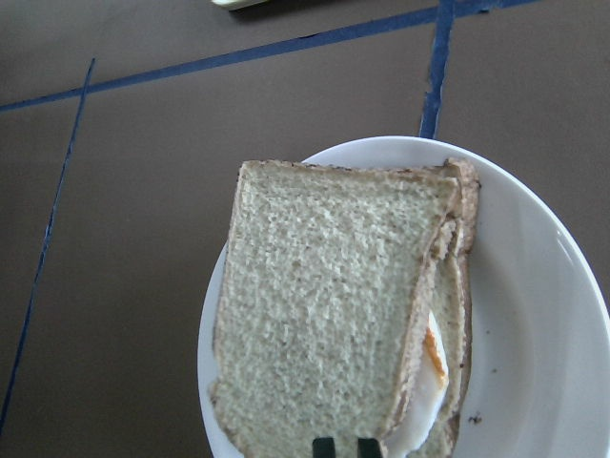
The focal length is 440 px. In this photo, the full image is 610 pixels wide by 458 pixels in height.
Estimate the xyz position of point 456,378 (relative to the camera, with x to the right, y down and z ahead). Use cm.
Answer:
(6.0, 6.1, 17.7)

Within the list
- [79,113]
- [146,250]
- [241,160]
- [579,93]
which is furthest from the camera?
[79,113]

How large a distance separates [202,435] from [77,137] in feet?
1.13

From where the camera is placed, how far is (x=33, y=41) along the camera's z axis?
60.4cm

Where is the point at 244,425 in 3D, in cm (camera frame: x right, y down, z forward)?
(-2.7, 8.5, 19.0)

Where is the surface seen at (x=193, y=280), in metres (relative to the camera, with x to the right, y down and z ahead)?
(-0.083, 0.038, 0.323)

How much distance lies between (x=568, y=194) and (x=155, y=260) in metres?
0.29

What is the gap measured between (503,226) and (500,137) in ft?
0.19

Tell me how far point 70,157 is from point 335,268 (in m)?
0.40

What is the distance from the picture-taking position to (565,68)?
0.672 ft

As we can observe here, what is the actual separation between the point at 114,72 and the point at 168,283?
0.820 feet

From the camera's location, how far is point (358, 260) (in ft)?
0.58

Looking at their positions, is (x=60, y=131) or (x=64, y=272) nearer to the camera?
(x=64, y=272)

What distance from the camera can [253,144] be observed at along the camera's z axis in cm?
31.5

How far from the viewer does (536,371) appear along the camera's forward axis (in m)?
0.17

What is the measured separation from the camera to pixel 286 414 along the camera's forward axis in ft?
0.59

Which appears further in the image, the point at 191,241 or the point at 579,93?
the point at 191,241

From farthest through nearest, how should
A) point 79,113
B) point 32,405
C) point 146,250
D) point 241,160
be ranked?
point 79,113 > point 32,405 > point 146,250 > point 241,160

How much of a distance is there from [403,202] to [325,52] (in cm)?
16.1

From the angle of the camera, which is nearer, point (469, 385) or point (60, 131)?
point (469, 385)

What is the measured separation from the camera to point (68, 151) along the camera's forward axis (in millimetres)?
479

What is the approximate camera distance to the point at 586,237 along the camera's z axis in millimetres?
186

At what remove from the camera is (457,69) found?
236 mm
